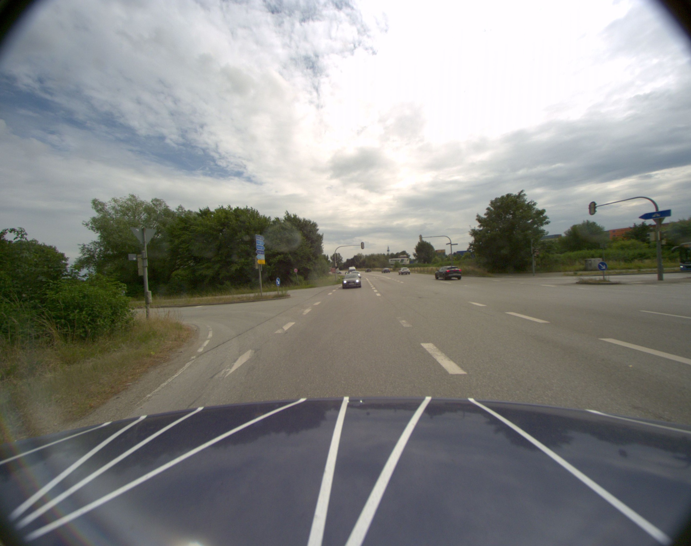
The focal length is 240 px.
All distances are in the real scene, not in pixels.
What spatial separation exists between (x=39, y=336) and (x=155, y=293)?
32.9 metres

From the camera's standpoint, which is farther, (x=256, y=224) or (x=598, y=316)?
(x=256, y=224)

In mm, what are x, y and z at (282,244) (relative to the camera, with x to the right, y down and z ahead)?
(-8524, -4193, 32185)

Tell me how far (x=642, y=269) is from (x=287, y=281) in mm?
40718

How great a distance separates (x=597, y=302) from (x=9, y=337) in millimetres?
17064

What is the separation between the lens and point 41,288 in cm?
668

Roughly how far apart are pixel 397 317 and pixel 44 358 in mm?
8432

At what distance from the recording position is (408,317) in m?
7.98

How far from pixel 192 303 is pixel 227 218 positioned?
1739 cm

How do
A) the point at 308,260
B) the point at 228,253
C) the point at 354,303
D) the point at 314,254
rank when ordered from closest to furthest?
the point at 354,303, the point at 228,253, the point at 308,260, the point at 314,254

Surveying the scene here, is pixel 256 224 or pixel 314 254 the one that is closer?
pixel 256 224

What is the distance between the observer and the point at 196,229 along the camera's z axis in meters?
28.5

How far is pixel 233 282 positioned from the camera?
32024 mm

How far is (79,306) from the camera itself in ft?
19.7

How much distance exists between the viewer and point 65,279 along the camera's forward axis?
6.84 metres

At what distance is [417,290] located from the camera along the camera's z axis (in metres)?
17.1

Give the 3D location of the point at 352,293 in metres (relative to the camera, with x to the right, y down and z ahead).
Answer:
(0.39, 1.31, 17.38)

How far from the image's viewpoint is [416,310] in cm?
934

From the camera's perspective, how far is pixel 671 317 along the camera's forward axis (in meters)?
6.65

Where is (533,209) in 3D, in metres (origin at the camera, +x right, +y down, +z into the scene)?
(23.64, -8.31, 30.66)

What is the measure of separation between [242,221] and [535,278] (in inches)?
1239

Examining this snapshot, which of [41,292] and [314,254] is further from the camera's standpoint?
[314,254]

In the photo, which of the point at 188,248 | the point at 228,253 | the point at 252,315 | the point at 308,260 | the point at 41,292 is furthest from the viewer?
the point at 308,260
